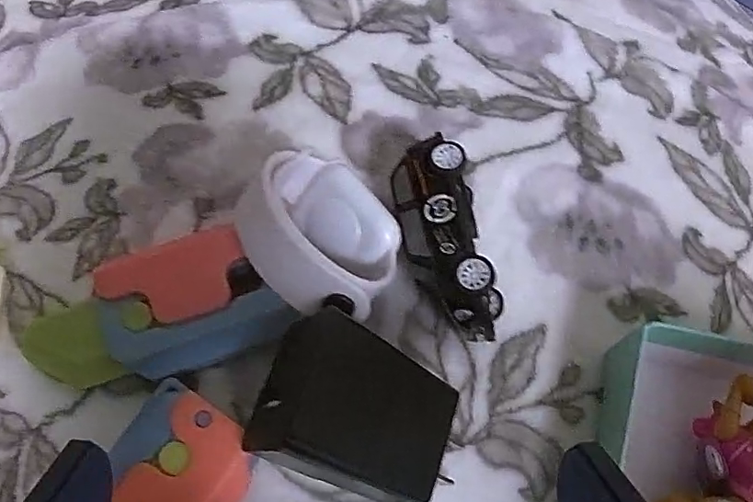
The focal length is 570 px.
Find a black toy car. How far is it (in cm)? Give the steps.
Position in the image: (432, 195)
Edge pixels: (404, 252), (478, 233)
Span in the image = √((478 - 404)² + (252 - 233)²) = 76 px
True span ≈ 2.5 cm
Distance from the camera = focal length · true span / span in the image = 570 · 2.5 / 76 = 18.8 cm
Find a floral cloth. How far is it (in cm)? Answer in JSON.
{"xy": [74, 38], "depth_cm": 23.3}
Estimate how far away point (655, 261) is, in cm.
20.9
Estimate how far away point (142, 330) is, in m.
0.17
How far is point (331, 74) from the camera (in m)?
0.24
